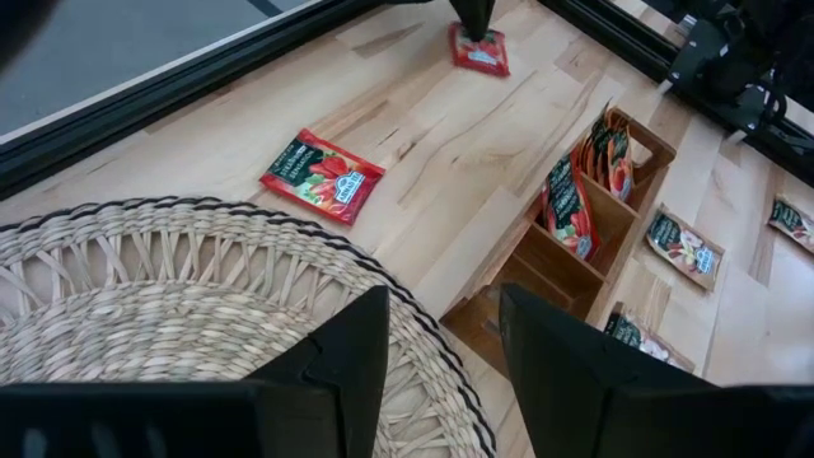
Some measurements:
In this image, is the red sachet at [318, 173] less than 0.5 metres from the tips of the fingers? yes
